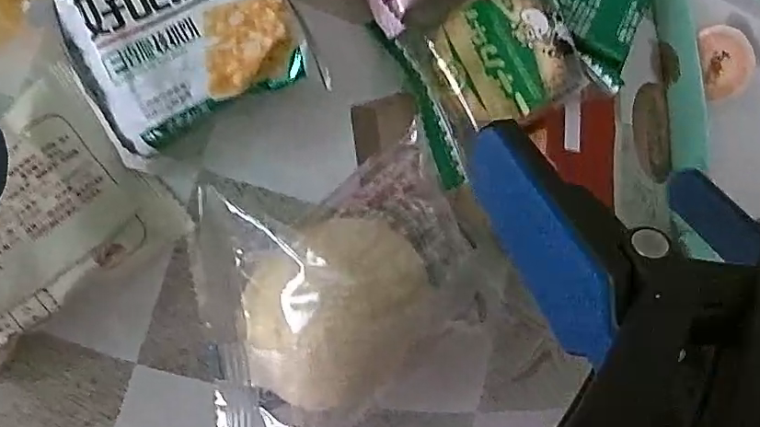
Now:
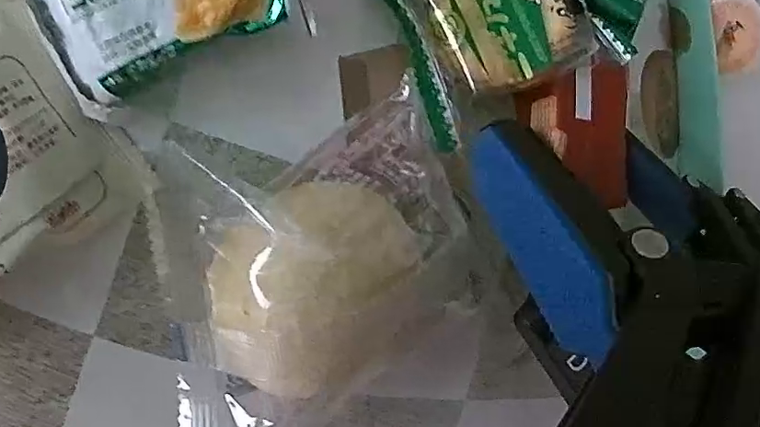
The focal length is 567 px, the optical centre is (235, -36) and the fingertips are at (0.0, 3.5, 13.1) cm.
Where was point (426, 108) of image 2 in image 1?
[432, 148]
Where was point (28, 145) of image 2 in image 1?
[76, 194]
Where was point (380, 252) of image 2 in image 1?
[394, 278]
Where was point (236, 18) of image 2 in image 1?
[261, 77]
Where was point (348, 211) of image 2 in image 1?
[364, 243]
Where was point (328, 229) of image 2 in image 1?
[348, 259]
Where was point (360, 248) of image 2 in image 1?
[376, 274]
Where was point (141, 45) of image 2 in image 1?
[178, 104]
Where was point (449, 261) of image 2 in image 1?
[456, 286]
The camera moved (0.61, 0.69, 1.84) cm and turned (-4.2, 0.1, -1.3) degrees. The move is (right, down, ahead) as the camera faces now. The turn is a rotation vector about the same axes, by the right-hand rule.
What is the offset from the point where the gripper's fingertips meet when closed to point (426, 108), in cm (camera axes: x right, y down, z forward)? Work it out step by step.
Same point in image 1: (432, 148)
Lens distortion: too large to triangulate
Depth: about 16.2 cm
Right of the camera: about 5.8 cm
Down from the camera: about 4.4 cm
From the fingertips = (right, down, depth) - fingertips = (5.8, 4.4, 16.2) - (0.0, 3.5, 13.1) = (5.8, 0.9, 3.1) cm
Would closing now pinch that exact spot? no
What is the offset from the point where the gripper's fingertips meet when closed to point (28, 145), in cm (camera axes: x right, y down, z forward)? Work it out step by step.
Same point in image 1: (76, 194)
Lens distortion: large, but it mostly cancels out here
With the camera's turn undone = (76, 194) rotated by (4.2, -0.1, 1.3) degrees = (75, 143)
Parallax in x = 75 - 28 = 47 px
Pixels from centre = 75 - 235 = -160 px
Depth = (focal length * move right - pixels from centre * move ahead) / parallax = (567 * 0.61 - (-160) * 1.84) / 47 = (345.87 - (-294.4)) / 47 = 640.27 / 47 = 13.6 cm
Right of the camera: about -5.4 cm
Down from the camera: about 4.7 cm
From the fingertips = (right, down, depth) - fingertips = (-5.4, 4.7, 13.6) - (0.0, 3.5, 13.1) = (-5.4, 1.2, 0.5) cm
Would closing now pinch that exact spot? no
